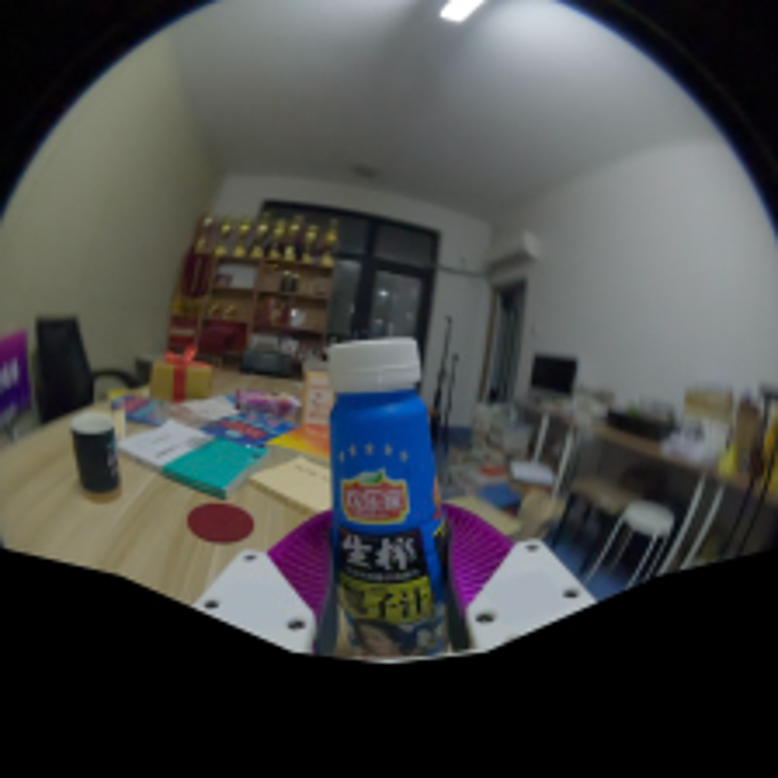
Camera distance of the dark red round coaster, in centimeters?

~30.4cm

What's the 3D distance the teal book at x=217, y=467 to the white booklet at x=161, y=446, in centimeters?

~14.1cm

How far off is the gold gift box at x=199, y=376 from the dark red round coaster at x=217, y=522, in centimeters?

~59.9cm

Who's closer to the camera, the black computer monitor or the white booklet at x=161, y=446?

the white booklet

